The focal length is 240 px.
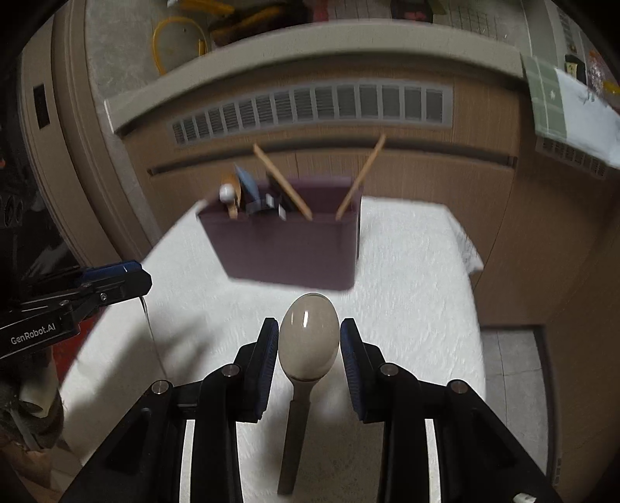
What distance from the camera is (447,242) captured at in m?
0.318

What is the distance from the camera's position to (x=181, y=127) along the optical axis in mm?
420

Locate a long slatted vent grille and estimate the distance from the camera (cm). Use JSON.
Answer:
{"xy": [314, 106], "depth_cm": 35.1}

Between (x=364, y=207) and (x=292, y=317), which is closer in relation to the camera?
(x=292, y=317)

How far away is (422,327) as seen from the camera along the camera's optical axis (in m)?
0.227

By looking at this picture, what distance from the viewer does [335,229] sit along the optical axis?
21.9 centimetres

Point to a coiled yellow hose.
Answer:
[178,39]

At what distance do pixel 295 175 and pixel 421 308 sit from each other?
0.348 metres

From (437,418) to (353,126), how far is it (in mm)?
417

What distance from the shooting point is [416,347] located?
0.212 meters

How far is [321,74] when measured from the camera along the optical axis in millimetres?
306

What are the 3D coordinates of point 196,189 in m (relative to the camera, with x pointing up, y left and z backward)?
(0.186, 0.283, -0.534)

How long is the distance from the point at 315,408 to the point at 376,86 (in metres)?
0.447

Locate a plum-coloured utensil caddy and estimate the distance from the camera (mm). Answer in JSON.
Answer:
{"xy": [287, 252], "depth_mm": 254}

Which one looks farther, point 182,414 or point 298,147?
point 298,147

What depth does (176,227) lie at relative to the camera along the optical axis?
46.3 centimetres

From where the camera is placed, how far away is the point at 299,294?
28.6cm

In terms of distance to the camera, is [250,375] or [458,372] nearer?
[250,375]

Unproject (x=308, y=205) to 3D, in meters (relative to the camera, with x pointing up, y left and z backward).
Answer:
(0.071, 0.001, -0.291)

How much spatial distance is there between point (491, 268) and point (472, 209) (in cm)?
19.2
